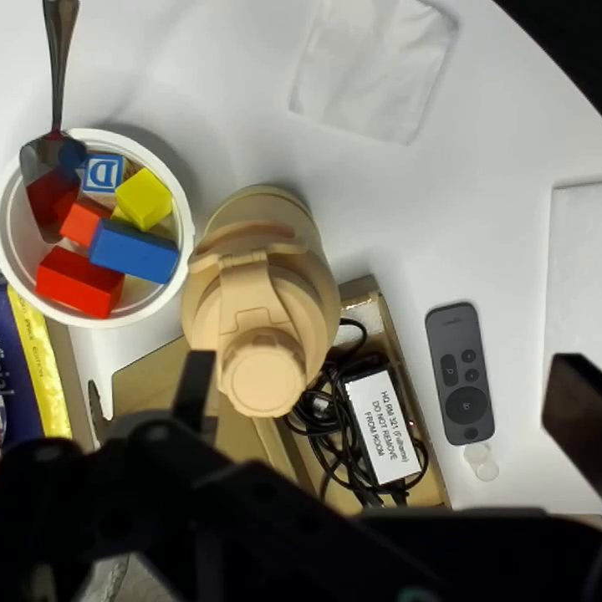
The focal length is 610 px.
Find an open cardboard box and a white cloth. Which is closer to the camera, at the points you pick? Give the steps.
Open cardboard box: at (391, 334), depth ~ 53.3 cm
White cloth: at (372, 71), depth ~ 47.5 cm
Depths: 47.5 < 53.3
Closer: white cloth
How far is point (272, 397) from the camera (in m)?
0.284
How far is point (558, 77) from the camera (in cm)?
48.5
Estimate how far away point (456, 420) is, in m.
0.575
